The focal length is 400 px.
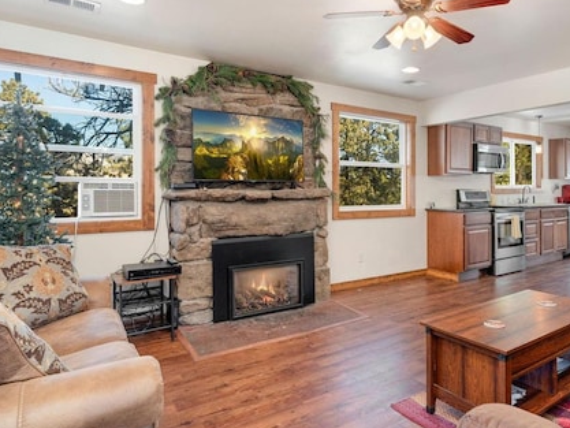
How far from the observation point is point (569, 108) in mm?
5431

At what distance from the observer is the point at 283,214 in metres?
4.16

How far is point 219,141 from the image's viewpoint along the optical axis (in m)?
4.00

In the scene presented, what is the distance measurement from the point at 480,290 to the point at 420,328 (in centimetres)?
166

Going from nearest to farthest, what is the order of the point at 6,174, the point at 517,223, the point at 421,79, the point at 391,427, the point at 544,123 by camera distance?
the point at 391,427 < the point at 6,174 < the point at 421,79 < the point at 517,223 < the point at 544,123

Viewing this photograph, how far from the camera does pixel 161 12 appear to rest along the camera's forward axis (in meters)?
2.95

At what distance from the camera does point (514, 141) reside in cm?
646

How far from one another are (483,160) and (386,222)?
6.30ft

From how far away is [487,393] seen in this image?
5.75 ft

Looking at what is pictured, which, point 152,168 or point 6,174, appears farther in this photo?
point 152,168

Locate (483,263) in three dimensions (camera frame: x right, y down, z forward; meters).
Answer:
(2.76, 0.69, 5.16)

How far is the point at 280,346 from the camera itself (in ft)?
10.3

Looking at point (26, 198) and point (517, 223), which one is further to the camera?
point (517, 223)

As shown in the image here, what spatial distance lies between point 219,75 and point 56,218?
1881mm

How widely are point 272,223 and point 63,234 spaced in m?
1.75

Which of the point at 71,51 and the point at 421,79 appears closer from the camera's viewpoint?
the point at 71,51

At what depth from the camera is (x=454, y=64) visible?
3.72 meters

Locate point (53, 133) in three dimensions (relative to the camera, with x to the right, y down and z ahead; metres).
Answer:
(-1.86, -0.67, 3.60)

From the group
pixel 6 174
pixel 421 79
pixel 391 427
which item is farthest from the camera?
pixel 421 79

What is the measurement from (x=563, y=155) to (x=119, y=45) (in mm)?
7223

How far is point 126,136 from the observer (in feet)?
12.6

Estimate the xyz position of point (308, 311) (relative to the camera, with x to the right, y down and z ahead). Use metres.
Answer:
(0.26, 0.97, 3.99)

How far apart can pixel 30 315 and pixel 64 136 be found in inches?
71.1
